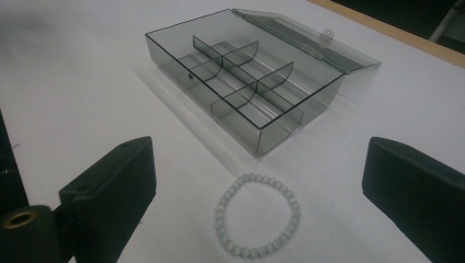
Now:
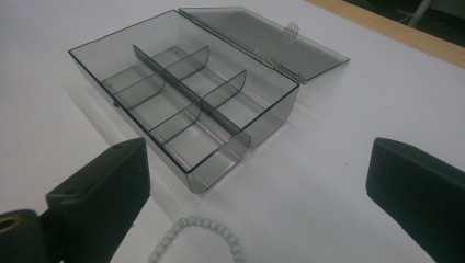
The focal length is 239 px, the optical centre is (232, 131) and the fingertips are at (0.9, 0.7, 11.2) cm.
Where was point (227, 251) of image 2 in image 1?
[284, 203]
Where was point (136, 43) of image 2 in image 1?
[195, 34]
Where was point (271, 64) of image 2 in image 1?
[319, 55]
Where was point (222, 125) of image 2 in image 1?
[274, 104]
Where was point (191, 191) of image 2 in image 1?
[251, 153]
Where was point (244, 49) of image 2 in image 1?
[294, 43]
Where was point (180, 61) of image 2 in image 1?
[231, 53]
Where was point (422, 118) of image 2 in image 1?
[452, 116]
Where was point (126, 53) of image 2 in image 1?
[186, 42]
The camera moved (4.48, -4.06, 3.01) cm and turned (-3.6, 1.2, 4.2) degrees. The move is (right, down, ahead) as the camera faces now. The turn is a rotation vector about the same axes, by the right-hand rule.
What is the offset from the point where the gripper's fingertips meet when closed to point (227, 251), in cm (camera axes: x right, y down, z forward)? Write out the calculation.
In image 1: (284, 203)
Lens distortion: small
With the camera's turn undone = (284, 203) rotated by (3.6, -1.2, -4.2) degrees = (282, 183)
Shift in y = 183 - 251 = -68 px
Pixels from centre = 183 - 131 = 52 px
Depth = (focal length × move down - pixels from centre × move ahead) / shift = (239 × (-4.06) - 52 × 3.01) / (-68) = (-970.34 - 156.52) / (-68) = -1126.86 / (-68) = 16.6 cm
Right of the camera = (x - centre x) × depth / focal length = (227 - 232) × 16.6 / 239 = -0.3 cm
Down from the camera = (y - centre y) × depth / focal length = (251 - 131) × 16.6 / 239 = 8.3 cm
From the fingertips = (right, down, depth) - fingertips = (-0.3, 8.3, 16.6) - (0.9, 0.7, 11.2) = (-1.2, 7.6, 5.4) cm
If I closed now, would that point be between the fingertips? no
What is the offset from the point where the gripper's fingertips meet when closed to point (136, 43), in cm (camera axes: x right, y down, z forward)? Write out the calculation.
In image 1: (195, 34)
Lens distortion: small
With the camera's turn undone = (195, 34) rotated by (3.6, -1.2, -4.2) degrees = (181, 19)
Shift in x = 181 - 136 = 45 px
Pixels from centre = 181 - 232 = -51 px
Depth = (focal length × move right - pixels from centre × move ahead) / shift = (239 × 4.48 - (-51) × 3.01) / 45 = (1070.72 - (-153.51)) / 45 = 1224.23 / 45 = 27.2 cm
Right of the camera = (x - centre x) × depth / focal length = (136 - 232) × 27.2 / 239 = -10.9 cm
Down from the camera = (y - centre y) × depth / focal length = (43 - 131) × 27.2 / 239 = -10.0 cm
From the fingertips = (right, down, depth) - fingertips = (-10.9, -10.0, 27.2) - (0.9, 0.7, 11.2) = (-11.8, -10.7, 16.0) cm
If I closed now, would that point be between the fingertips? no
